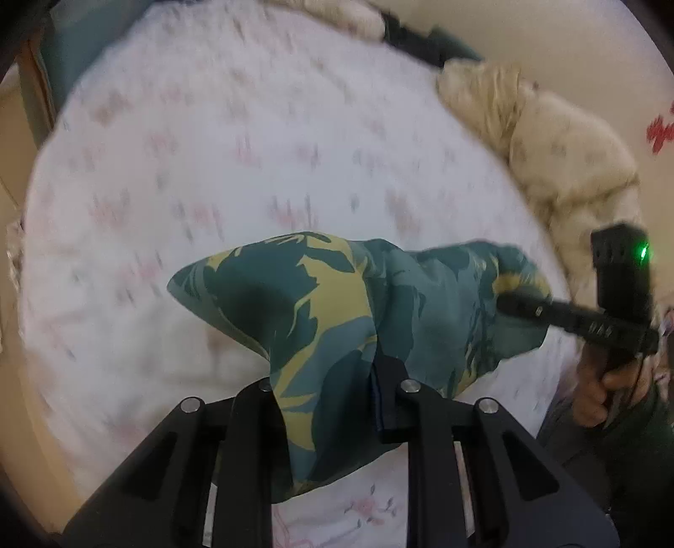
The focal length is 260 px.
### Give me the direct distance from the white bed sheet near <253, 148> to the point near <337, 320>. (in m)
0.263 metres.

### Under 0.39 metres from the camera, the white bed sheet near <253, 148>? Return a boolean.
True

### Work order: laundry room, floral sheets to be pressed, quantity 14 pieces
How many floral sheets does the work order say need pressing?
The work order lists 14 pieces to be pressed.

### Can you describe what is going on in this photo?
A black gripper in the foreground is at a piece of green and yellow patterned cloth above a white floral sheet. On the right, a hand holds a second black device with a green light, and its arm reaches the other end of the cloth. Puffy cream-coloured fabric is bunched up along the far right side of the sheet.

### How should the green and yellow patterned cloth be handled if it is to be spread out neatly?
Hold it by both ends and pull gently to smooth out the creases before laying it down.

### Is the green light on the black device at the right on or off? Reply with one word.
On

